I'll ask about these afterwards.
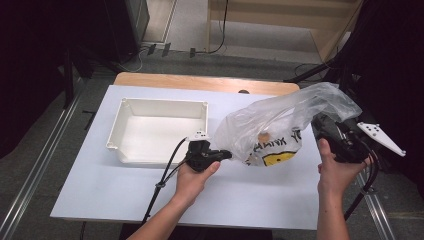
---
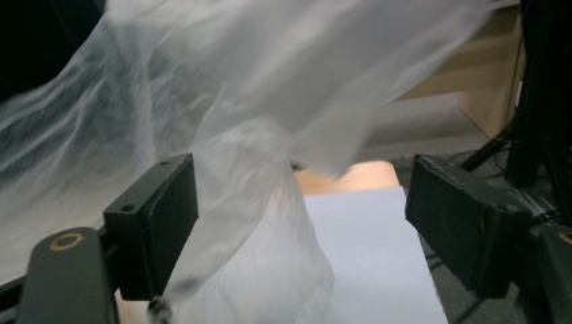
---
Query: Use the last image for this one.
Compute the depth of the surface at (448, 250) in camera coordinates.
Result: The surface at (448, 250) lies at roughly 0.09 m from the camera.
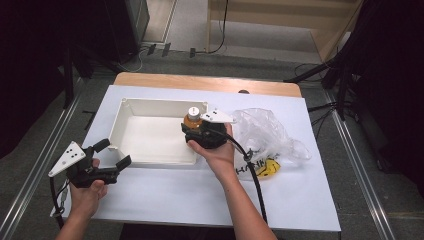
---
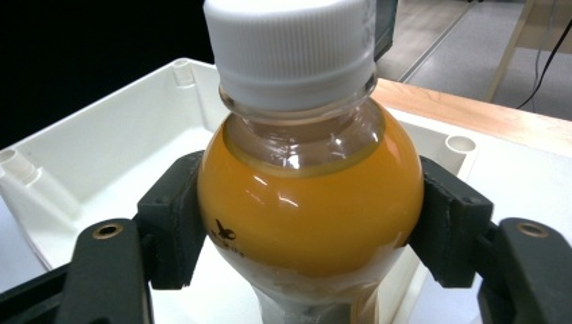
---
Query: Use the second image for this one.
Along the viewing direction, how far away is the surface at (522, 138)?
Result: The range from the camera to the surface at (522, 138) is 1.14 m.
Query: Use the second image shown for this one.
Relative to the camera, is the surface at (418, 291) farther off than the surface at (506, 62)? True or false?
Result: false
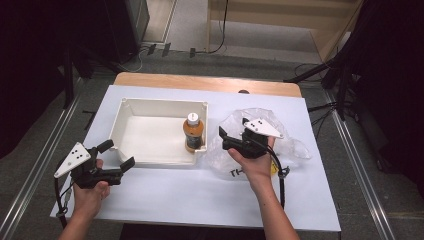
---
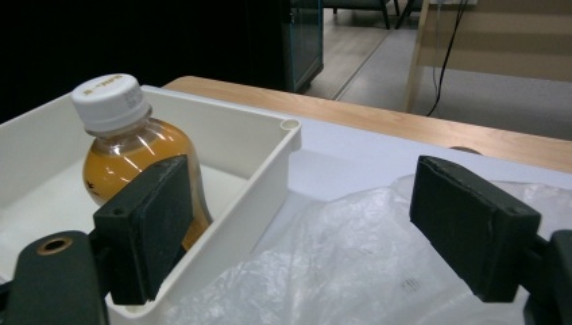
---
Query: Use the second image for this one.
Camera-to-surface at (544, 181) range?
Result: Looking through the camera, the surface at (544, 181) is about 1.23 m away.
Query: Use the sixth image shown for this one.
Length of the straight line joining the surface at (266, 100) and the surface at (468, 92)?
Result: The Euclidean distance from the surface at (266, 100) to the surface at (468, 92) measures 1.80 m.
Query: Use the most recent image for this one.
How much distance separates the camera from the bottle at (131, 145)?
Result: Looking through the camera, the bottle at (131, 145) is about 0.14 m away.
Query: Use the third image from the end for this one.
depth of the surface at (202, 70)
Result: Looking through the camera, the surface at (202, 70) is about 0.31 m away.
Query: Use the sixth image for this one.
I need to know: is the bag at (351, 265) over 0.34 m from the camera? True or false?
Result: false
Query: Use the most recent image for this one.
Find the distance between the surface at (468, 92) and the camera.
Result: The distance between the camera and the surface at (468, 92) comes out to 1.82 m.
